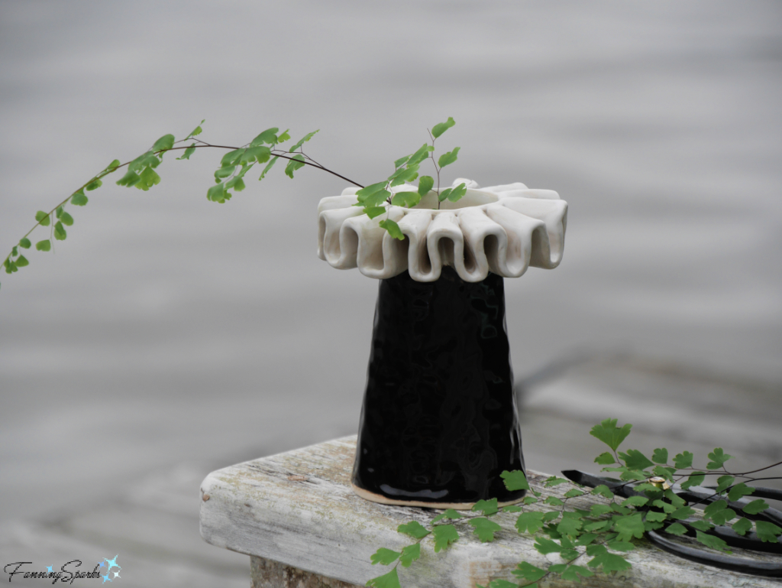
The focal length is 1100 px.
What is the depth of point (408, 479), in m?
0.56
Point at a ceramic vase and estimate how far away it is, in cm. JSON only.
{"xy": [443, 338], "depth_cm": 55.2}
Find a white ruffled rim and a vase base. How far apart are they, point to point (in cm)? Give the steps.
White ruffled rim: pixel (447, 234), depth ≈ 51.4 cm
Vase base: pixel (421, 503), depth ≈ 56.0 cm
Gap across the image ≈ 13.4 cm
Depth gap = 56.0 - 51.4 = 4.6 cm
Straight-line distance = √(gap across the image² + depth gap²) = √(13.4² + 4.6²) = 14.2 cm
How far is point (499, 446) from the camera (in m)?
0.56
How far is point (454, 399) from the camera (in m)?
0.55
